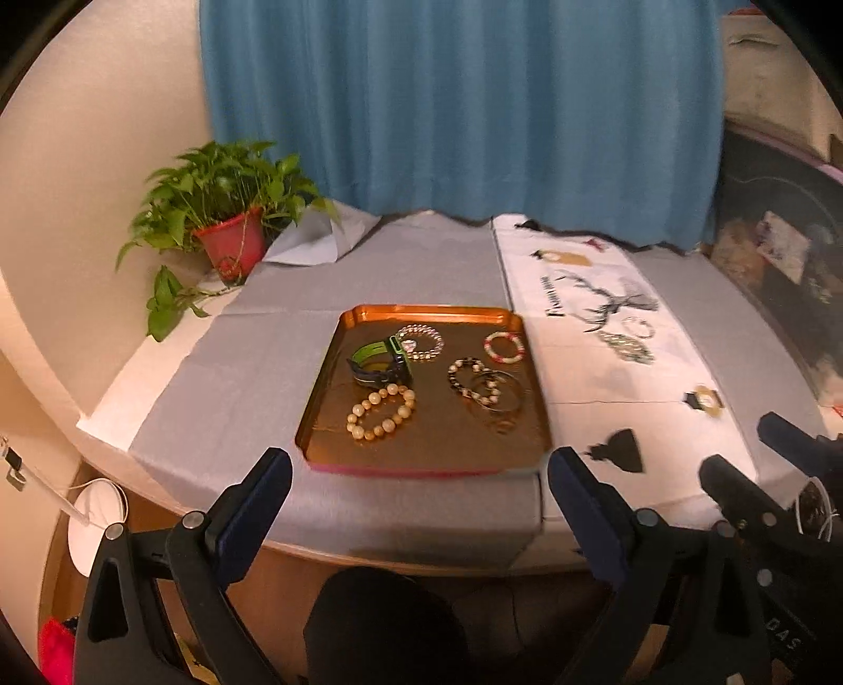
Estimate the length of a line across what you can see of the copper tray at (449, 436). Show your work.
True span ≈ 26.0 cm
Edges: (313, 389), (541, 393)
Span in pixels = √((541 - 313)² + (393 - 389)²) = 228 px
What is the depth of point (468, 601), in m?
0.57
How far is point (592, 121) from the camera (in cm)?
47.8
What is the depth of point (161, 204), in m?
0.41
